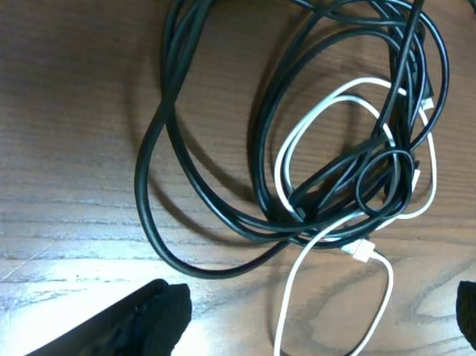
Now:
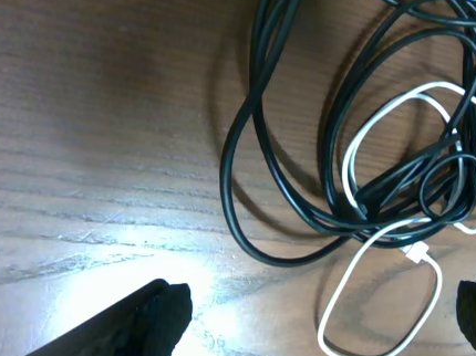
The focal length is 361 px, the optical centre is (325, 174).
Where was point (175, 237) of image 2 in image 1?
[110, 268]
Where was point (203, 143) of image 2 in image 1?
[135, 171]
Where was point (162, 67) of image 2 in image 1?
[87, 99]
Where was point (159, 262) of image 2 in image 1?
[94, 295]
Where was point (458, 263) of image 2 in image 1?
[408, 271]
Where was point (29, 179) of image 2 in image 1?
out of view
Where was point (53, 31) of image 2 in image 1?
out of view
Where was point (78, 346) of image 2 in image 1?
on the gripper
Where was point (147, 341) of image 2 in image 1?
on the gripper
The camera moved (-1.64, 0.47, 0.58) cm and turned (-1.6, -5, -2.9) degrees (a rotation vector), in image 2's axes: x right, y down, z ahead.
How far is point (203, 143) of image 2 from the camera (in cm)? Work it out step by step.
In image 1: (135, 171)
Lens distortion: small
Corrected for the turn = (135, 171) rotated by (1.6, 5, 2.9) degrees = (174, 153)
Disparity in x = 174 - 203 = -29 px
Pixels from centre = 174 - 325 = -151 px
Depth = (focal length · move right - pixels from centre · move ahead) / disparity = (361 · (-1.64) - (-151) · 0.58) / (-29) = (-592.04 - (-87.58)) / (-29) = -504.46 / (-29) = 17.4 cm
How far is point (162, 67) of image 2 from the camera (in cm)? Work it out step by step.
In image 1: (87, 99)
Lens distortion: small
Corrected for the turn = (87, 99) rotated by (1.6, 5, 2.9) degrees = (133, 82)
Disparity in x = 133 - 162 = -29 px
Pixels from centre = 133 - 325 = -192 px
Depth = (focal length · move right - pixels from centre · move ahead) / disparity = (361 · (-1.64) - (-192) · 0.58) / (-29) = (-592.04 - (-111.36)) / (-29) = -480.68 / (-29) = 16.6 cm
